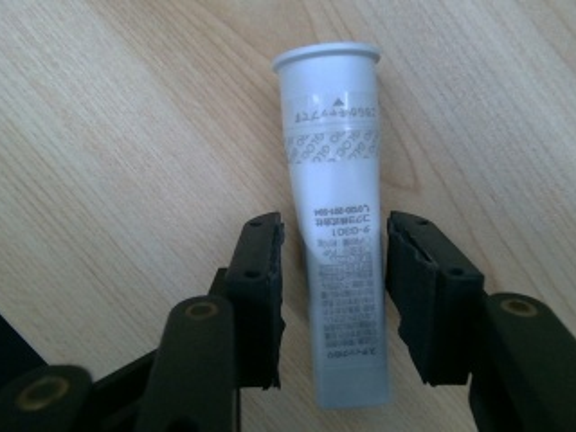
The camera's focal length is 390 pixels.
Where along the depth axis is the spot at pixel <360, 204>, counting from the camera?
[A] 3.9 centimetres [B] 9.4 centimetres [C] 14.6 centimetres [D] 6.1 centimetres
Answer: B
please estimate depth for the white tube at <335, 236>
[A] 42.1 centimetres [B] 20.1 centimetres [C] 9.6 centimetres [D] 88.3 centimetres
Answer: C
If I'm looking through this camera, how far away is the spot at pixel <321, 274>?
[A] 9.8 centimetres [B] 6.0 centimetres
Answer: A
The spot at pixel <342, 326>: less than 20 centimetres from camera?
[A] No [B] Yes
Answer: B
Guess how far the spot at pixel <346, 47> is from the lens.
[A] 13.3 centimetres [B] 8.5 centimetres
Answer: B
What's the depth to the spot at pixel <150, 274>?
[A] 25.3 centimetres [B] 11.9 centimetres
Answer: B
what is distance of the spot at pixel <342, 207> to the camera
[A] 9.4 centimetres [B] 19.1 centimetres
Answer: A
